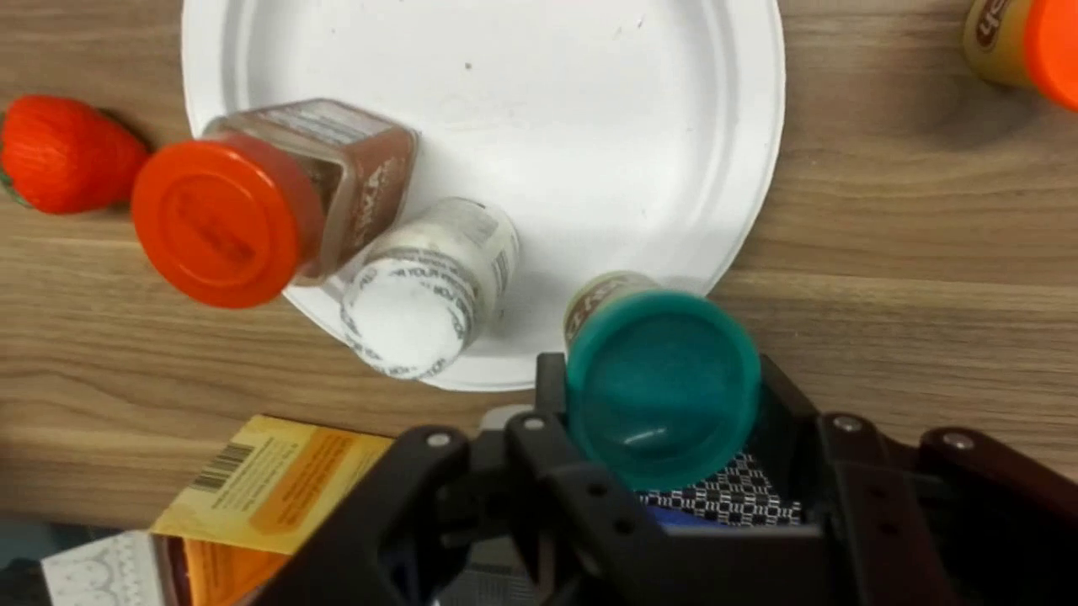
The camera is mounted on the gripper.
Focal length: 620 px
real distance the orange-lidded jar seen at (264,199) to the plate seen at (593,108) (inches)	5.2
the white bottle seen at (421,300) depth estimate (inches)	7.2
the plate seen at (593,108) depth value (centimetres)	23.6
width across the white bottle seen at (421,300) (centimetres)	4.6
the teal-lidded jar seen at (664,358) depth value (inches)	6.2
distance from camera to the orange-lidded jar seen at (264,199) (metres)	0.151
